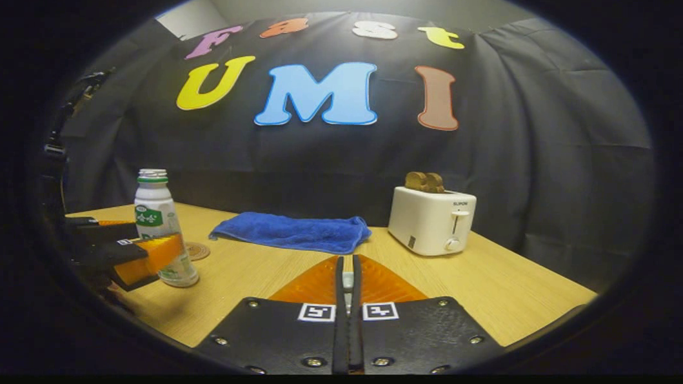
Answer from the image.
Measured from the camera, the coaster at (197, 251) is 30.2 cm away.
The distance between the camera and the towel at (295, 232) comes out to 43.1 cm.
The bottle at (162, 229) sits 15.6 cm from the camera.
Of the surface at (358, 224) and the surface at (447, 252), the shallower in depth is the surface at (447, 252).
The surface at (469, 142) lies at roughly 55.1 cm from the camera.
